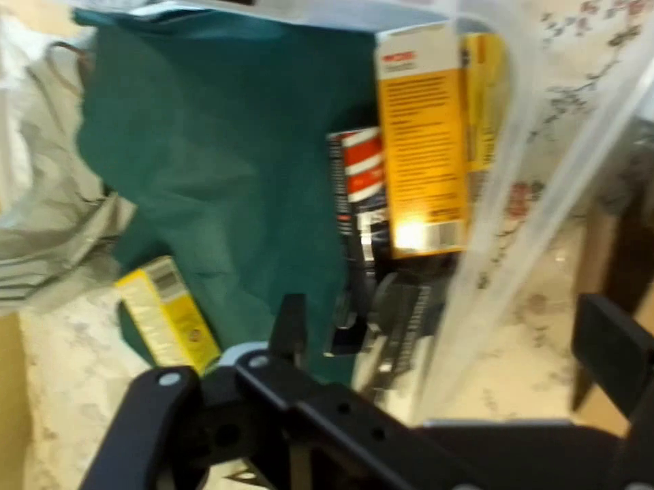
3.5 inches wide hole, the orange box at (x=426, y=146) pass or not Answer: yes
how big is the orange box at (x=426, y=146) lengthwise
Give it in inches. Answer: 5.4 inches
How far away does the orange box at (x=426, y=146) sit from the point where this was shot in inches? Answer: 11.9 inches
